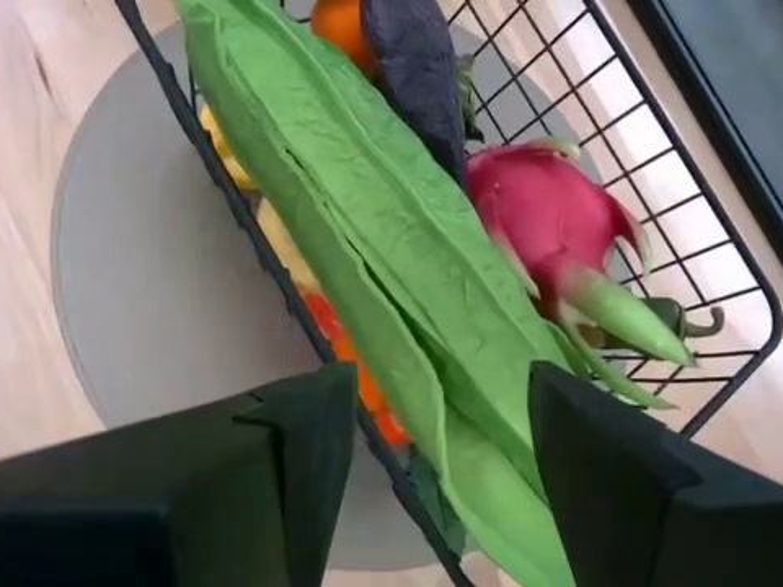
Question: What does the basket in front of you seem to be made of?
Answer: It seems to be made of black metal wire.

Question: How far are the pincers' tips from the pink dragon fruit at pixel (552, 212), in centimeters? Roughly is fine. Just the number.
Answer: 18

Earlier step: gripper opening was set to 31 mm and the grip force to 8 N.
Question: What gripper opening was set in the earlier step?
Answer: 31 mm

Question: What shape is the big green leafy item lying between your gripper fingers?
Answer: Long and narrow

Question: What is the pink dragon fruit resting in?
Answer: A black wire basket

